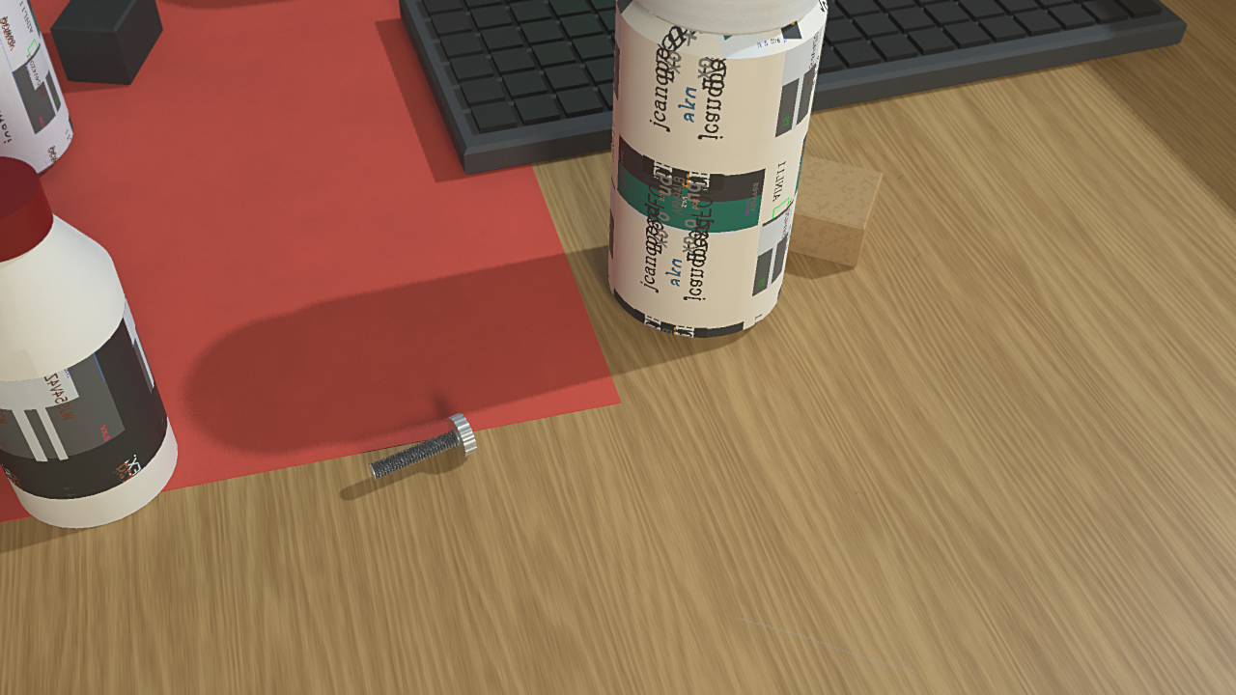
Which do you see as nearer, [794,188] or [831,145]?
[794,188]

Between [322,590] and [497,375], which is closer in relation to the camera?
[322,590]

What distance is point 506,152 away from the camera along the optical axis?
20.46 inches

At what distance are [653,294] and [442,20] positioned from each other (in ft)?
0.686

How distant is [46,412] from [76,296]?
37mm

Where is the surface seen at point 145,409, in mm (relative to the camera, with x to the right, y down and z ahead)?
(-146, 19, 384)

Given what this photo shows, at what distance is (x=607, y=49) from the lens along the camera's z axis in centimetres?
56.3

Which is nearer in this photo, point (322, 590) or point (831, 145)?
point (322, 590)

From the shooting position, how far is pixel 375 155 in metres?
0.531

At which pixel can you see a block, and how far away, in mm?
(105, 39), 544 mm

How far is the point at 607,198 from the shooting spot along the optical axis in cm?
51.6

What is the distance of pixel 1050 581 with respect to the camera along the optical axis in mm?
390

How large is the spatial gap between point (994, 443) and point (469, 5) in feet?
1.048

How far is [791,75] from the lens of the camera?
381mm

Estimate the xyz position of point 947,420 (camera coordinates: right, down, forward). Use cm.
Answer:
(11.6, 2.6, 43.6)

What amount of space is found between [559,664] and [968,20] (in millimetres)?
383

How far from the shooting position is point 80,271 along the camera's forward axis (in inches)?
13.61

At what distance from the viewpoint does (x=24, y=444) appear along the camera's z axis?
36.4 centimetres
